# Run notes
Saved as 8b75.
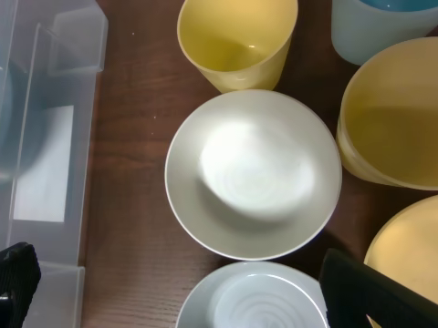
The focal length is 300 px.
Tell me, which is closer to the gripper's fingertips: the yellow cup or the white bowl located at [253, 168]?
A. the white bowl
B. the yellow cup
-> A. the white bowl
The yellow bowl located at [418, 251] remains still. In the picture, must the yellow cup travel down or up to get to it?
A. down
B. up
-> A. down
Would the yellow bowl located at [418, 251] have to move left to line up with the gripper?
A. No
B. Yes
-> B. Yes
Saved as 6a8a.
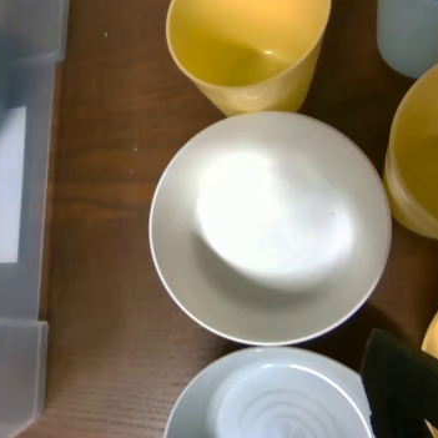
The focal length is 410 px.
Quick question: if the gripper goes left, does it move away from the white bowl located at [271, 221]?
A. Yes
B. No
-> A. Yes
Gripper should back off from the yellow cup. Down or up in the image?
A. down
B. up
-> A. down
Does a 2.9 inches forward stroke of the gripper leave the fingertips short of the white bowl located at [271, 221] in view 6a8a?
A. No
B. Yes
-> B. Yes
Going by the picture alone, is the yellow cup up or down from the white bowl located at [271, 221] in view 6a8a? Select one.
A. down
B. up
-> B. up
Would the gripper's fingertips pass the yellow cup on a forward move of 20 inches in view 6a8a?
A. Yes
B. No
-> A. Yes
